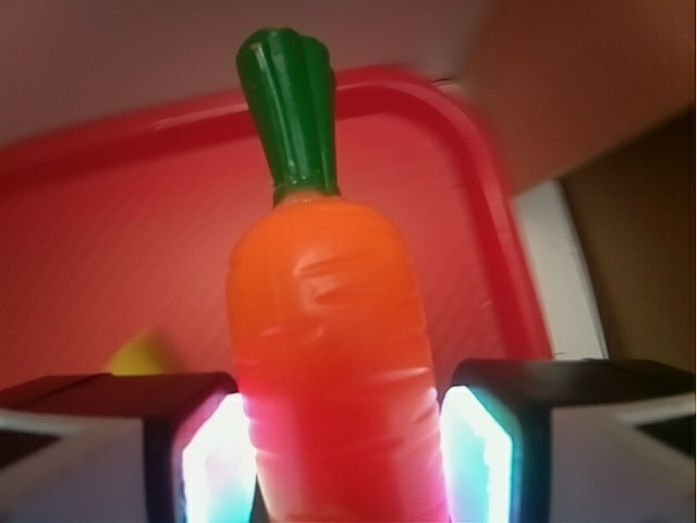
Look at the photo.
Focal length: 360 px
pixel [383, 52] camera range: 187 millimeters
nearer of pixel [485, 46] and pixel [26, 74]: Pixel [26, 74]
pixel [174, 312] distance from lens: 185 millimeters
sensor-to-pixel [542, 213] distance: 209 millimeters
